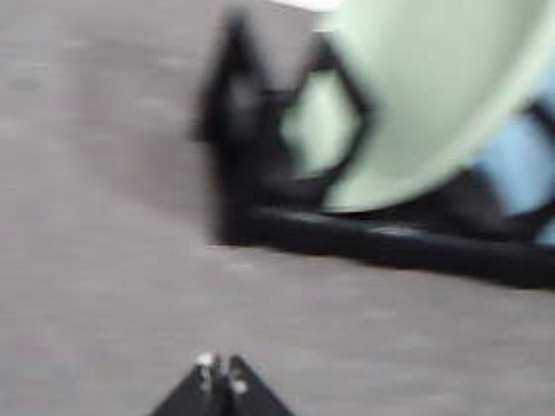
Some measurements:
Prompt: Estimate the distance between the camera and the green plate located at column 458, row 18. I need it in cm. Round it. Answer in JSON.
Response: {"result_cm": 47}

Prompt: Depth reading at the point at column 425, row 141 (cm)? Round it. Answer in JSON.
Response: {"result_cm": 43}

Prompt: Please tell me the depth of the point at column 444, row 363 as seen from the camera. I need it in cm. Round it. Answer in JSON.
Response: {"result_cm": 39}

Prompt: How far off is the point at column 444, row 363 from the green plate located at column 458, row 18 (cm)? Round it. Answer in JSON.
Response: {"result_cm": 18}

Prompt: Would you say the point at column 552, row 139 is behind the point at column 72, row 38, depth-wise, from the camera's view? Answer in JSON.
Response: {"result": false}

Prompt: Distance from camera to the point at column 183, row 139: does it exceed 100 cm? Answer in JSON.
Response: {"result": false}

